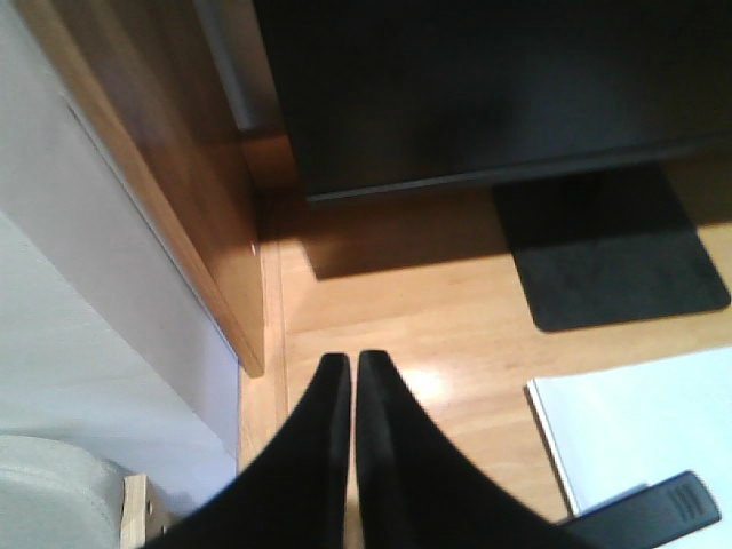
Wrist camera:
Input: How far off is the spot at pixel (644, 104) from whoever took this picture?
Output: Approx. 37.8 centimeters.
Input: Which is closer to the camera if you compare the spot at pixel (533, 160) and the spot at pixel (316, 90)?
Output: The spot at pixel (316, 90).
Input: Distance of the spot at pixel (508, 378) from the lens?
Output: Approx. 47.2 centimeters.
